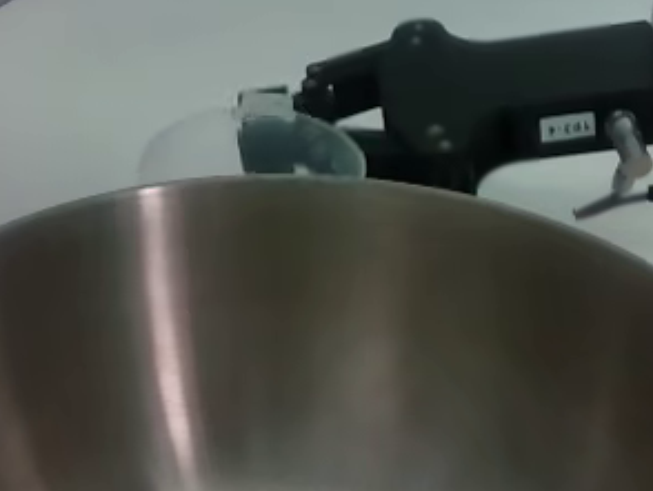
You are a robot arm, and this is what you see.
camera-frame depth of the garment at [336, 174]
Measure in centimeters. Not in this picture.
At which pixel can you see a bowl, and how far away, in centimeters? [249, 329], 39cm
